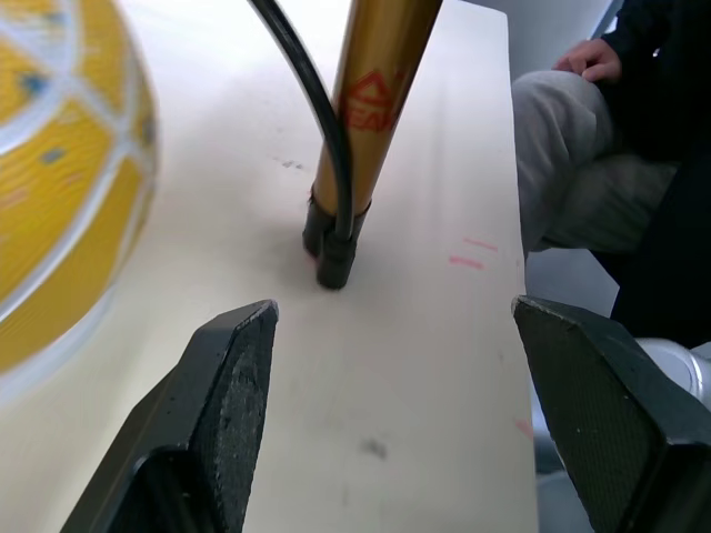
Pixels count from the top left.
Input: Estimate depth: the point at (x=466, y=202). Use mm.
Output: 292 mm
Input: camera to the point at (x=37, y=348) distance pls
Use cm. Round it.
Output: 13 cm
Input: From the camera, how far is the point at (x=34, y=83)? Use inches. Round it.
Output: 4 in
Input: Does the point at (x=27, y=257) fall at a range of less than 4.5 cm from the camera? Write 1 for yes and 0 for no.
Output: 0
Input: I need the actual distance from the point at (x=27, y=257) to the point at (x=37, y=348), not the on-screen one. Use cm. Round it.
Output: 4 cm
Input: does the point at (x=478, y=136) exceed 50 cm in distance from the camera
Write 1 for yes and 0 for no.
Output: 0
